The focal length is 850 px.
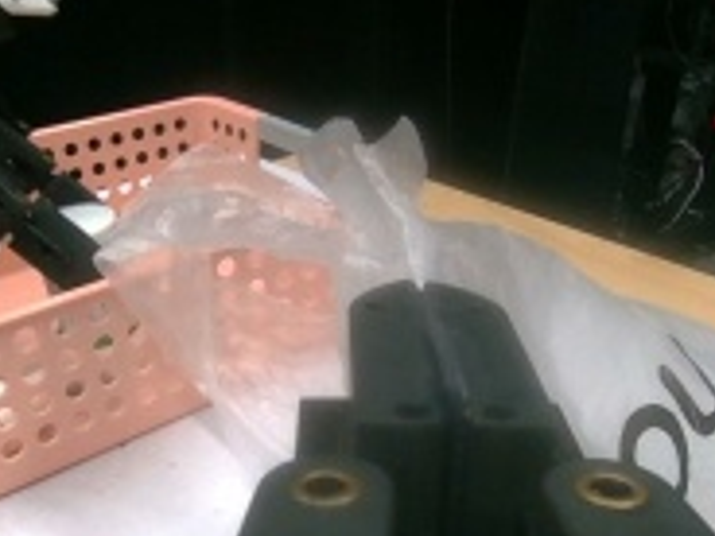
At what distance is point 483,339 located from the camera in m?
0.101

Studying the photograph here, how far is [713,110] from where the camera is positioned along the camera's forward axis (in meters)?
1.887

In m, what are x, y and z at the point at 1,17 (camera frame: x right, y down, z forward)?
(-0.132, -0.093, 0.319)

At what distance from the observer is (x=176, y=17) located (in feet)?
4.380

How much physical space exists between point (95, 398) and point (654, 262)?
0.366 m

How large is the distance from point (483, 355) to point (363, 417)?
0.77 inches

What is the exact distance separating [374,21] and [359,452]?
1.344m

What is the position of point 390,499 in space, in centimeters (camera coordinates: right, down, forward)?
(0.3, 2.0, 7.2)

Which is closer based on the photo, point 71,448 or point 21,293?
point 71,448

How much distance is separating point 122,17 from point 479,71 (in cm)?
60.5

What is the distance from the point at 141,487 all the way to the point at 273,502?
0.946 ft

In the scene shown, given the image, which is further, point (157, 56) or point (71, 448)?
point (157, 56)

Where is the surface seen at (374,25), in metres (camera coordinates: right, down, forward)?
(0.028, -0.381, 1.367)

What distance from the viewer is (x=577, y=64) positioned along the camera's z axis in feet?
5.246

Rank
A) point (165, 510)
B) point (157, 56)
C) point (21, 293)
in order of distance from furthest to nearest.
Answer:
1. point (157, 56)
2. point (21, 293)
3. point (165, 510)

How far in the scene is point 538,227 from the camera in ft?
1.968

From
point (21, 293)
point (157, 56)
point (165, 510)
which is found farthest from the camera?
point (157, 56)

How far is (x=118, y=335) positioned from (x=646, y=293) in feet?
1.035

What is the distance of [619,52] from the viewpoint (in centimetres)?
168.0

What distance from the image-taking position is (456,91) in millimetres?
1496

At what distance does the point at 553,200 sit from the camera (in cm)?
170.1

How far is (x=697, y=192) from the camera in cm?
192.6
